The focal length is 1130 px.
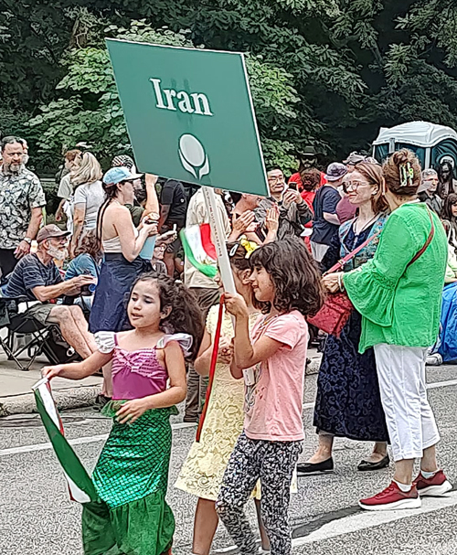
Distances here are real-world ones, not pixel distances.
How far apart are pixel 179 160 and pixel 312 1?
2112cm

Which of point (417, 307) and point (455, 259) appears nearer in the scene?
point (417, 307)

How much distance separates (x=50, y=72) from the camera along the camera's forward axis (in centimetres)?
2566

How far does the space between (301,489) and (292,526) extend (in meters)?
0.68

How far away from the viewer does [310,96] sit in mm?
26062

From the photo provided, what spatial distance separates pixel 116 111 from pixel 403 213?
50.0 feet

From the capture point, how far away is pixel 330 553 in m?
5.38

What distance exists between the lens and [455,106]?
2773 centimetres

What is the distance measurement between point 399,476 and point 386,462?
2.67ft

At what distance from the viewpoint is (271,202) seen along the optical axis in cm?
1020

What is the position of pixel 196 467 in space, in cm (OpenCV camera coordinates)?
(-15, 85, 505)

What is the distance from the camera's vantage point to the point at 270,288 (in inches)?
191

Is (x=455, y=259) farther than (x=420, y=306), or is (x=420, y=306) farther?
(x=455, y=259)

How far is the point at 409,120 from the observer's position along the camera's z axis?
26.8 metres

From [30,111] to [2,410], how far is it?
1800 cm

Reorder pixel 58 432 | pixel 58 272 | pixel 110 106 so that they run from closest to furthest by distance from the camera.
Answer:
pixel 58 432, pixel 58 272, pixel 110 106

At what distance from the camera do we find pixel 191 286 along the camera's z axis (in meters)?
8.54

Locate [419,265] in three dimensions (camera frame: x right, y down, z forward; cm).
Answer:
(104, -7, 618)

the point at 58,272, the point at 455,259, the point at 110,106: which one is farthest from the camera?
the point at 110,106

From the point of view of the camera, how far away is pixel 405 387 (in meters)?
6.25

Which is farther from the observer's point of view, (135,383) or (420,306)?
(420,306)

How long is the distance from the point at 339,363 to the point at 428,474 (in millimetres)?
873

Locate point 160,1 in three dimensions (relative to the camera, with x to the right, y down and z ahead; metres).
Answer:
(-1.48, -6.02, 24.58)
